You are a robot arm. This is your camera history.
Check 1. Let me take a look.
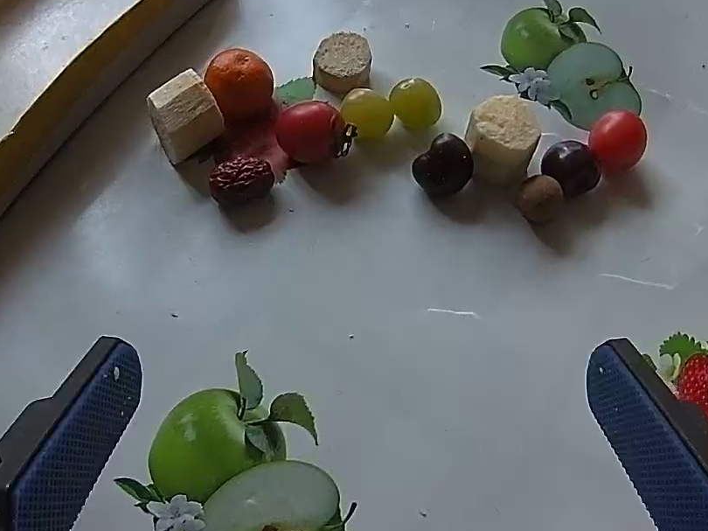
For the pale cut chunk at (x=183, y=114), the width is 0.032 m.
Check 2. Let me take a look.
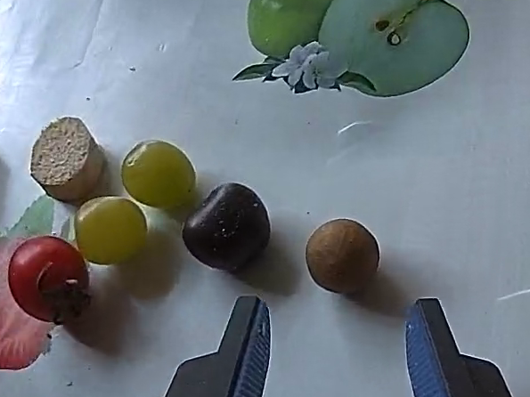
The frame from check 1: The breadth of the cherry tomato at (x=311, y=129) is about 0.033 m.
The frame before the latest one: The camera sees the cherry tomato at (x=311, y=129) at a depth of 0.241 m.
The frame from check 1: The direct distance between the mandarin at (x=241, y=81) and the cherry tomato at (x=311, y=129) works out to 0.046 m.
